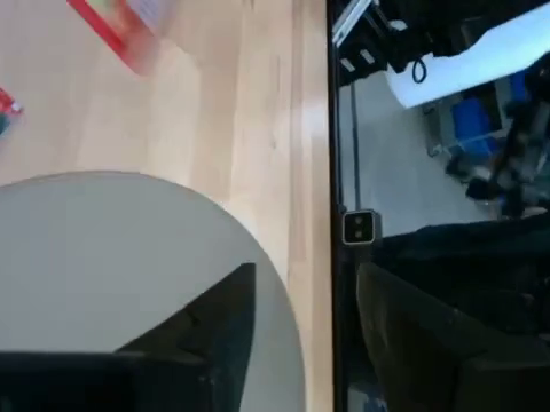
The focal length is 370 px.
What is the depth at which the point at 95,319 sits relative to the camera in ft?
0.776

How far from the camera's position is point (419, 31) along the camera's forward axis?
2.438 ft

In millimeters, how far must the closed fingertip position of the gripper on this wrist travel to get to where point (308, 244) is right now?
338

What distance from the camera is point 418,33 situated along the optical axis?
0.745m

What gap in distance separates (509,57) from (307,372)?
9.099 ft

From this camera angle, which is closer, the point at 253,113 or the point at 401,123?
the point at 253,113

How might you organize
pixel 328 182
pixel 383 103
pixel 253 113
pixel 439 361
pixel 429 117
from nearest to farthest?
1. pixel 439 361
2. pixel 253 113
3. pixel 328 182
4. pixel 383 103
5. pixel 429 117

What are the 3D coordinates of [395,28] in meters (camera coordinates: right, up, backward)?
(0.246, 0.362, -0.756)

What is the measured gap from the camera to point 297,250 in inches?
16.76

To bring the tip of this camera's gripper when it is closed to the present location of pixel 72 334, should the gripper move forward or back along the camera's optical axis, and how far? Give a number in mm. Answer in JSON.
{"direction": "forward", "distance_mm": 114}

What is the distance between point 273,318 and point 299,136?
0.741 ft

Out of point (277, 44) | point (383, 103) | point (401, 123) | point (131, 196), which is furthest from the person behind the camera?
point (401, 123)

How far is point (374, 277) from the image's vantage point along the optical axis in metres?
0.090

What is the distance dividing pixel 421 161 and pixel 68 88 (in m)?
3.538

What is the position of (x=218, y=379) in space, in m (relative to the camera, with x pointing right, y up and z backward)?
(-0.009, -0.029, -0.061)

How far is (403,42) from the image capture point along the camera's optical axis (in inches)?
30.15

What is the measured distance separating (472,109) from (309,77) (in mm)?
3548

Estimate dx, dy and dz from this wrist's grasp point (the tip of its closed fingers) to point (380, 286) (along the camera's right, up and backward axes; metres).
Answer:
(0.015, 0.002, 0.025)

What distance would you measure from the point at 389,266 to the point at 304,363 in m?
0.174

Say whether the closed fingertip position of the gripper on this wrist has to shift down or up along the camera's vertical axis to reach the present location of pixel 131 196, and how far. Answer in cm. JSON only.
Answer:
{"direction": "up", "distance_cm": 2.7}

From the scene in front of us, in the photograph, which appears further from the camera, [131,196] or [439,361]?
[131,196]

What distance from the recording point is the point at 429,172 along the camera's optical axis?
356.2cm

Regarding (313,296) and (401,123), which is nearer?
(313,296)

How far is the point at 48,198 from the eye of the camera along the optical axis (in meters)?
0.229

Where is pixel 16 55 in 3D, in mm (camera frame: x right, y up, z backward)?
(-162, 95, -230)

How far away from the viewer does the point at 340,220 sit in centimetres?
49.1

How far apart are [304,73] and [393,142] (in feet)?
8.711
